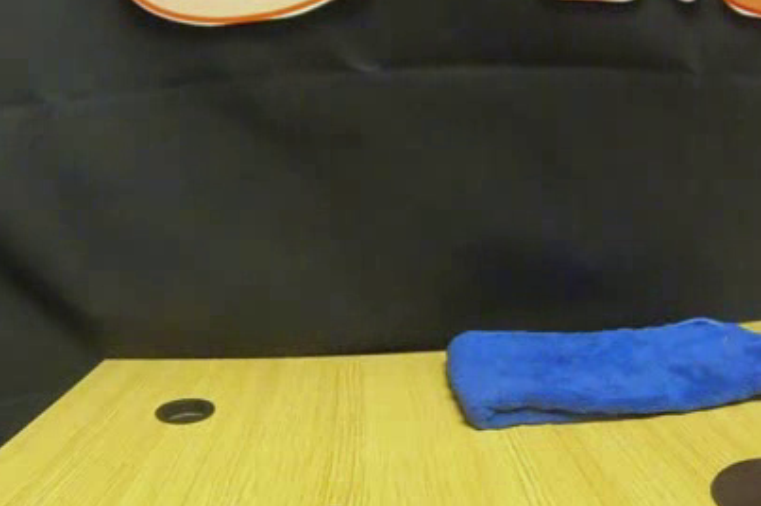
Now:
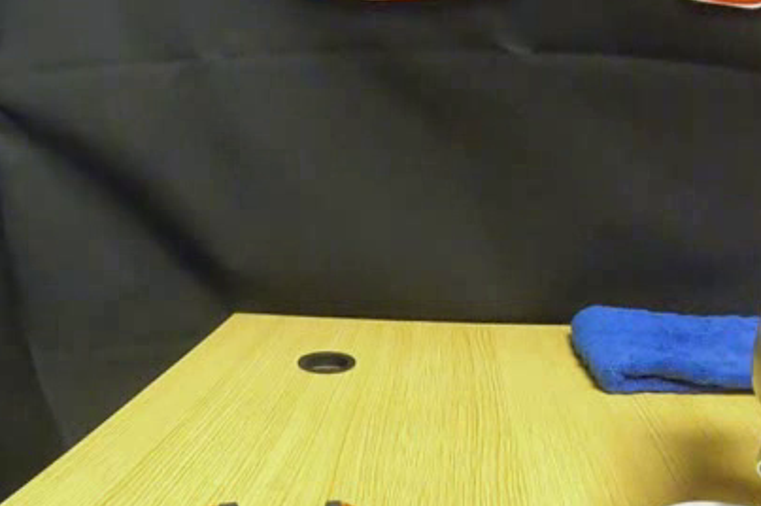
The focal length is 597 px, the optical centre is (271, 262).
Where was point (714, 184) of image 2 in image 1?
[595, 193]
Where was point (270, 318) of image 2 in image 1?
[139, 363]
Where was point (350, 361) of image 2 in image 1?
[209, 408]
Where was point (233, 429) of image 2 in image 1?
[76, 489]
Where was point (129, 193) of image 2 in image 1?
out of view
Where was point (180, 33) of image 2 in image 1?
[20, 75]
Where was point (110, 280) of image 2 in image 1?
out of view
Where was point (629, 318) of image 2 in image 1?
[506, 342]
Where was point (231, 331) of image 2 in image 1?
[96, 380]
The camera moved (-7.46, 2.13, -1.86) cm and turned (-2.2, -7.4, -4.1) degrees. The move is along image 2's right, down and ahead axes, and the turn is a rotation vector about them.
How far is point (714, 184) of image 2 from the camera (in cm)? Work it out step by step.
In image 1: (595, 193)
Lens distortion: too large to triangulate
Depth by eye: about 49.3 cm
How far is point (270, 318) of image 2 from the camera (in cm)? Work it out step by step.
In image 1: (139, 363)
Lens distortion: too large to triangulate
Depth by eye: about 70.8 cm
